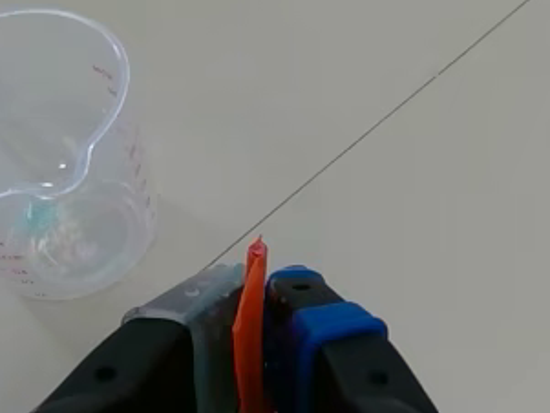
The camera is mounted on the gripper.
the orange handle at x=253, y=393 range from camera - 4.6 inches
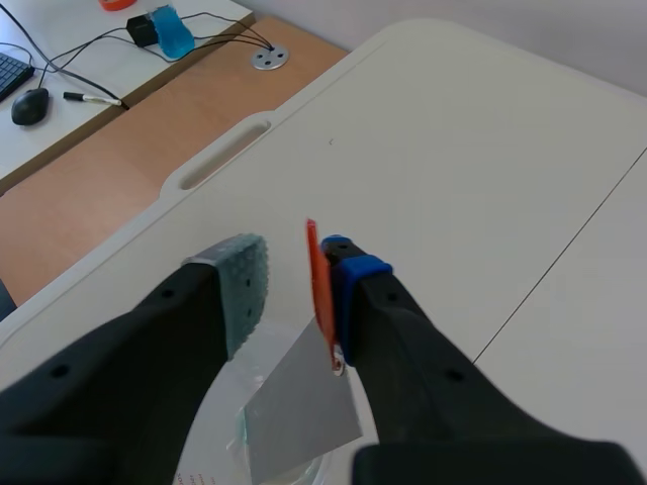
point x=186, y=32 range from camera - 31.6 inches
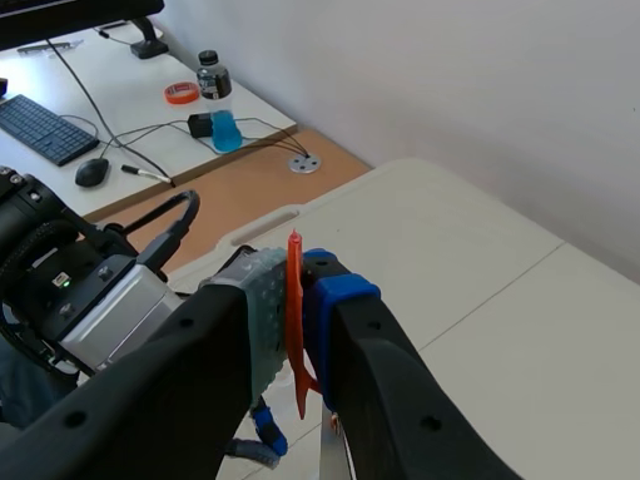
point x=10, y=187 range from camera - 10.1 inches
